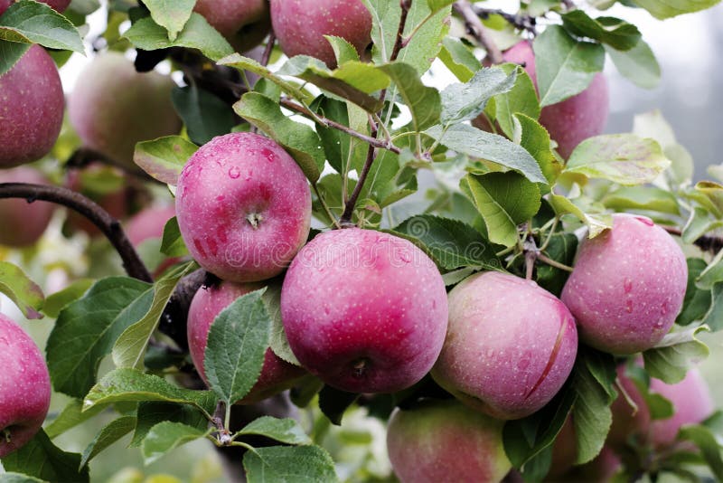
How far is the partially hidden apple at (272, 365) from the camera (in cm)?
124.9
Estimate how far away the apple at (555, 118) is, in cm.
139.5
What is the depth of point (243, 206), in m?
1.22
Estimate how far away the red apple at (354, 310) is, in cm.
120.3
